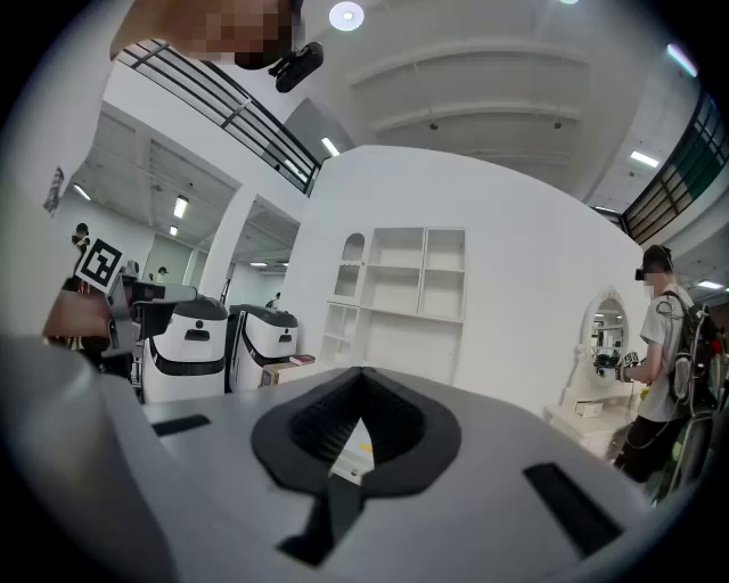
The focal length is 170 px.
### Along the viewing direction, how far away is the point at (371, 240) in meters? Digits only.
1.32

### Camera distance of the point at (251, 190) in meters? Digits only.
1.70

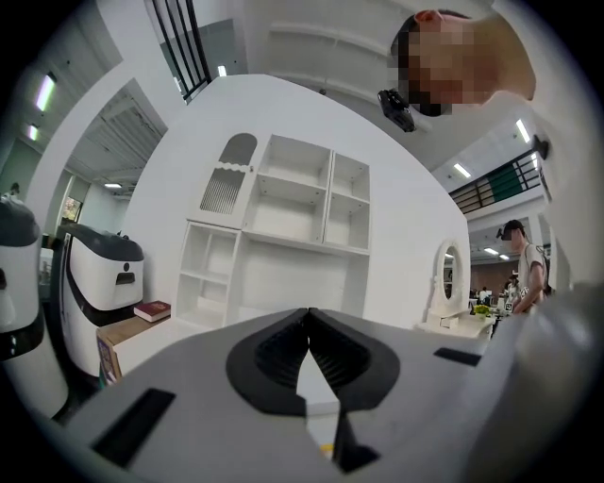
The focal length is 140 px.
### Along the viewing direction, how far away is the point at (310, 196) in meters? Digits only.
0.88

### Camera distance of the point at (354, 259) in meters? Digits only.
0.93

